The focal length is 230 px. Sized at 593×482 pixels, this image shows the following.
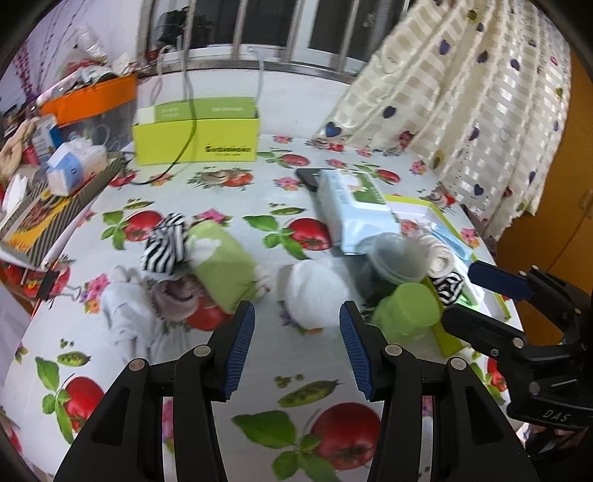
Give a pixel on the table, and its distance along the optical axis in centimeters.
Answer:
[266, 370], 17.9 centimeters

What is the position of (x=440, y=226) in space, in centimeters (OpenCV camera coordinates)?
(25.5, -4.0, 33.9)

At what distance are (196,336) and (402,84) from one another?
65.8 cm

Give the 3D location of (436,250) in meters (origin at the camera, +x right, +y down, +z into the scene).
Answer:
(0.178, 0.001, 0.247)

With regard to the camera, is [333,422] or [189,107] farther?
[189,107]

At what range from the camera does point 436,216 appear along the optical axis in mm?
388

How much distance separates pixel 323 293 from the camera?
0.195m

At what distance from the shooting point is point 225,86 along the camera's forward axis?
467mm

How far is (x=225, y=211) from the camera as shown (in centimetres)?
32.1

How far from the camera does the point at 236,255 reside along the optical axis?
0.223 meters

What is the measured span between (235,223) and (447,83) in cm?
67.9

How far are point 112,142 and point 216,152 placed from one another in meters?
0.338

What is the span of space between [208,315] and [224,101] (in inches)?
14.94

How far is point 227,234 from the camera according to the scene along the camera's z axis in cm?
24.1

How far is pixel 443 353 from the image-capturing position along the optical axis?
207mm

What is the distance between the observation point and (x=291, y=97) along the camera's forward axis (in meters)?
0.511

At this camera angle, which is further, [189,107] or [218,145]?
[218,145]

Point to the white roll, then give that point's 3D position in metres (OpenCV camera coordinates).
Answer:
(315, 296), at (0.017, 0.041, 0.192)

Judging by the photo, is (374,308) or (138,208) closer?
(374,308)
